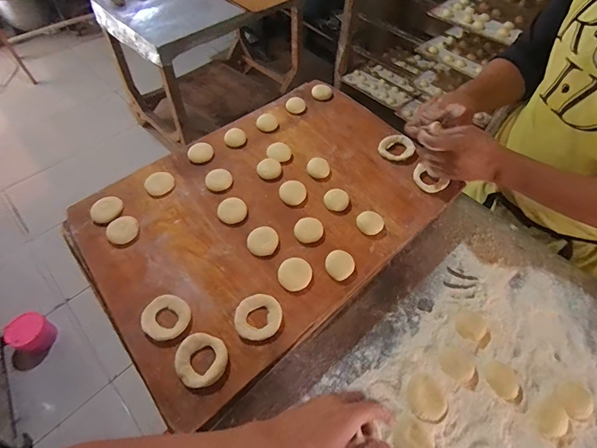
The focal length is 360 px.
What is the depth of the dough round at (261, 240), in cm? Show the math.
Opposite edges: (246, 241), (279, 241)
Actual size ≈ 5.4 cm
Size in the image = 279 - 246 = 33 px
Depth = focal length · actual size / size in the image = 360 · 5.4 / 33 = 58.9 cm
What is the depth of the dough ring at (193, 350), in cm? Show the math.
Opposite edges: (200, 332), (200, 389)
Actual size ≈ 7.6 cm
Size in the image = 389 - 332 = 57 px
Depth = focal length · actual size / size in the image = 360 · 7.6 / 57 = 48.0 cm
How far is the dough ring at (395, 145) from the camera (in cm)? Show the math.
Opposite edges: (377, 148), (415, 148)
Actual size ≈ 7.7 cm
Size in the image = 415 - 377 = 38 px
Depth = focal length · actual size / size in the image = 360 · 7.7 / 38 = 72.9 cm
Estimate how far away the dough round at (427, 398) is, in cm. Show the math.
Opposite edges: (427, 373), (427, 422)
Actual size ≈ 6.6 cm
Size in the image = 422 - 373 = 49 px
Depth = focal length · actual size / size in the image = 360 · 6.6 / 49 = 48.5 cm
